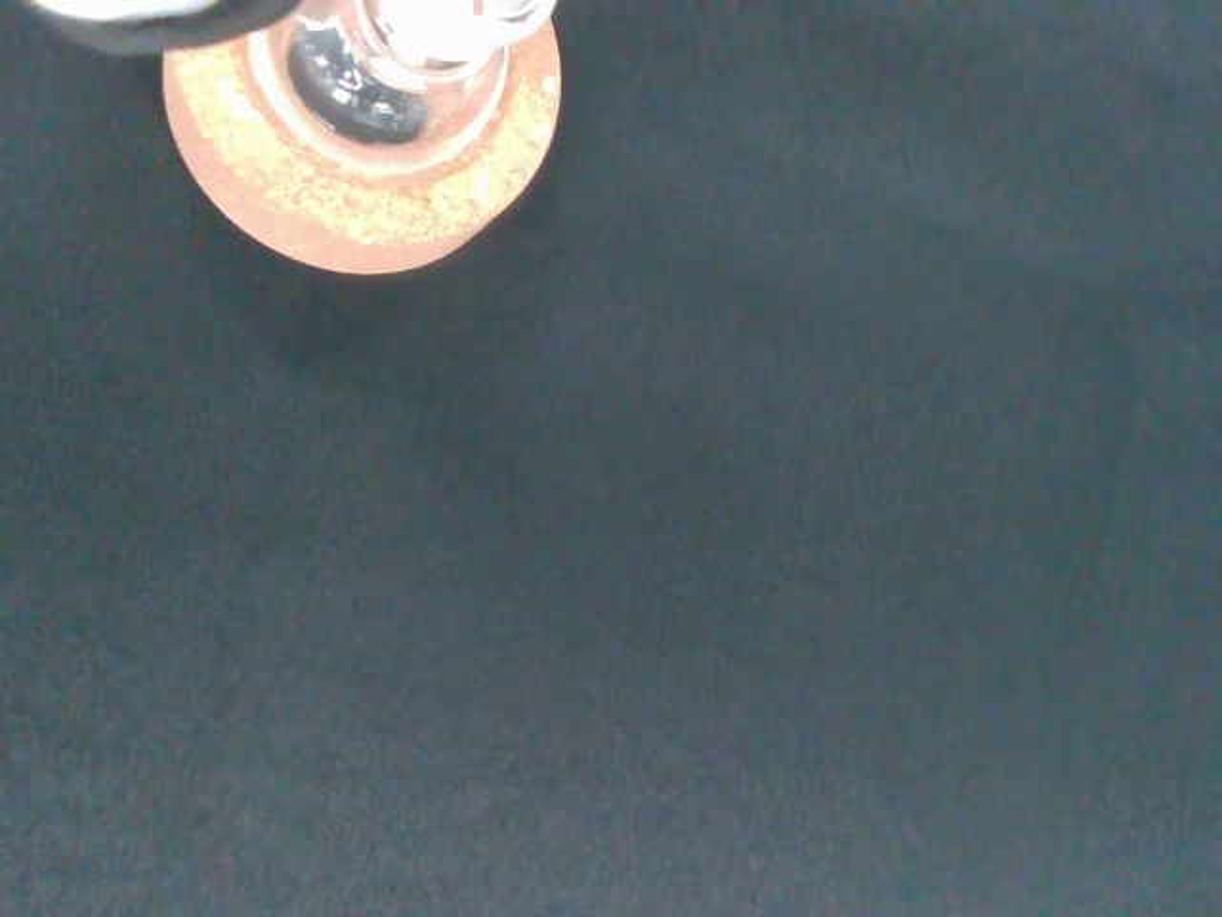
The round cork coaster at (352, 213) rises 32 mm from the work surface.
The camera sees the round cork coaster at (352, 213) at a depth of 234 mm.
